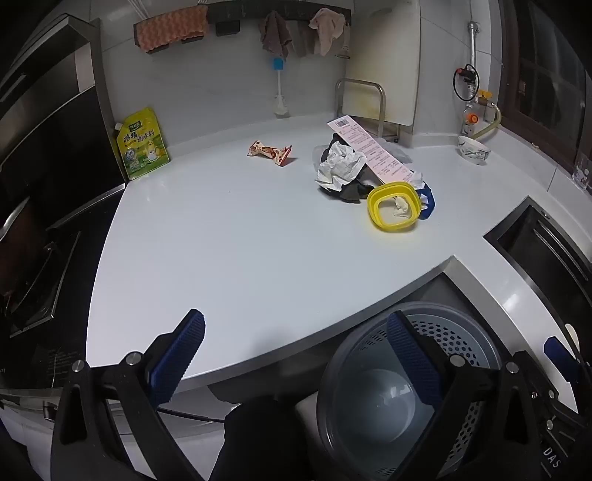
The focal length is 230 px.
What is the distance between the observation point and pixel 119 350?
17.2cm

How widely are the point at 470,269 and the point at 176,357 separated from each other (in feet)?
1.052

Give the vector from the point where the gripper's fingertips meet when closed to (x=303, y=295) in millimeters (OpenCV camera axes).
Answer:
(7, 13, 96)

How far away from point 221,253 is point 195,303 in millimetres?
76

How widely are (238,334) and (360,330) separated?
0.150 meters

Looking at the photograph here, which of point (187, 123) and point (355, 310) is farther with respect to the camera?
point (187, 123)

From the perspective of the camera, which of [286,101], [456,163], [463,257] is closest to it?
[463,257]

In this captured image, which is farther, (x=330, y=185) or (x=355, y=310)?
(x=330, y=185)

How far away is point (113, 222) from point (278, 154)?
1.214 feet

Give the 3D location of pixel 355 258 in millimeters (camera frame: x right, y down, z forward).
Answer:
(69, 11, 259)

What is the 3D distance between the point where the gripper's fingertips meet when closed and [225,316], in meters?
0.111

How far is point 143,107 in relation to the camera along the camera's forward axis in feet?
1.351

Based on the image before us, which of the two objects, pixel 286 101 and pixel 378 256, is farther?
pixel 286 101

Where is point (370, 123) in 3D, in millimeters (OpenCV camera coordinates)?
(217, -362, 564)

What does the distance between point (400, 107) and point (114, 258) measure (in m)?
0.669

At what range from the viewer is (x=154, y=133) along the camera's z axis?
1.522ft

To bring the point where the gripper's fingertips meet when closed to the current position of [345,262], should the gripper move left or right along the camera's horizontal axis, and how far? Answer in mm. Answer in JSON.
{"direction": "right", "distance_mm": 57}

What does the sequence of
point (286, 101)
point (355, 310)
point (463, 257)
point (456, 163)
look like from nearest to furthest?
point (355, 310)
point (463, 257)
point (456, 163)
point (286, 101)

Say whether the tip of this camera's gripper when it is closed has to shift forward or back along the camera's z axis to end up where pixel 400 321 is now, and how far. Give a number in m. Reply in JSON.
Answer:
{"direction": "back", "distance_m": 0.036}

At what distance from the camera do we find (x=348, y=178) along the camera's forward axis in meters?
0.308

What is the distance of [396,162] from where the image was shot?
0.345 meters

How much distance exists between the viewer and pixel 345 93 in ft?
1.928

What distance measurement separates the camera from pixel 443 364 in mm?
63

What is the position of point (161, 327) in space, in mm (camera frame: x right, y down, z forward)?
(-141, 83, 198)

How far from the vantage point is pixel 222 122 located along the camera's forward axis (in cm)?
55.0

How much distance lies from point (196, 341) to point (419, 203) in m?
0.293

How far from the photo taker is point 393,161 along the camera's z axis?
0.347 meters
